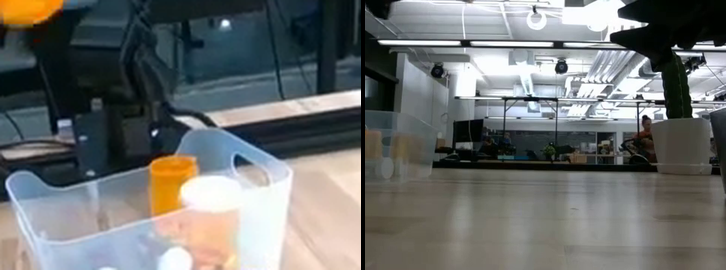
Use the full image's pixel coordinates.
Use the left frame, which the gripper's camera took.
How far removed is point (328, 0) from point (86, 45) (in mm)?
2267

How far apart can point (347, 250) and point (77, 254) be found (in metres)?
0.229

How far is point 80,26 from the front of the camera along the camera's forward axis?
1.937 ft

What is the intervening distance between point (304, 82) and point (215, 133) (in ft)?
10.028

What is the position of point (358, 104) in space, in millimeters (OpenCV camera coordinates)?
(213, -35, 795)

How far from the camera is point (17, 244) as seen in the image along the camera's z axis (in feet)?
1.733

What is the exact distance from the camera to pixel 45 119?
980mm

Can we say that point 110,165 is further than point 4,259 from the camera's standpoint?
Yes

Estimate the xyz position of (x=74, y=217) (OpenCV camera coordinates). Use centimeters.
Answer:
(-9.9, 7.7, 54.7)

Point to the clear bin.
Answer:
(147,239)

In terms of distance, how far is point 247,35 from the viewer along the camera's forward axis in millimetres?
3722

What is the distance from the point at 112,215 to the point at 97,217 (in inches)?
0.55

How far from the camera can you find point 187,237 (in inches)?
16.28

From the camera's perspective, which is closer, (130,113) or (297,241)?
(297,241)

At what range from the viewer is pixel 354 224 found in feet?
1.746

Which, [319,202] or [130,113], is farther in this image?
[130,113]

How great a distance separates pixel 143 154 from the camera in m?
0.631

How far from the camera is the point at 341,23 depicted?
2928 mm
